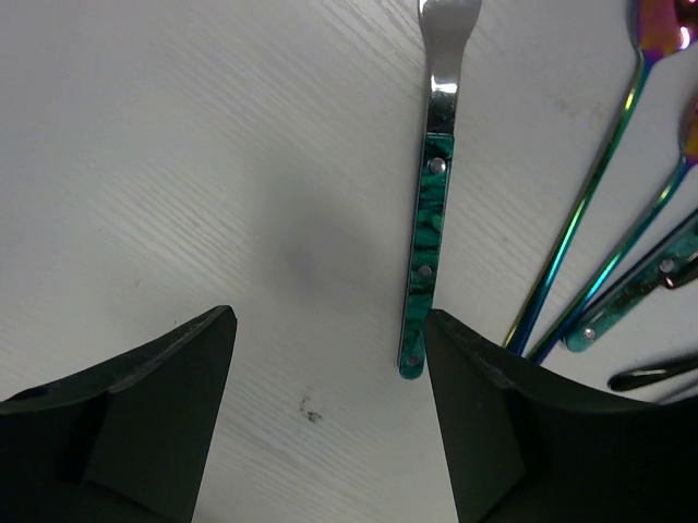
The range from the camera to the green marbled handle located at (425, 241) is 7.0 in.
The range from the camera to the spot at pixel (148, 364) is 3.6 in.
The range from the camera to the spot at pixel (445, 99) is 6.5 in.
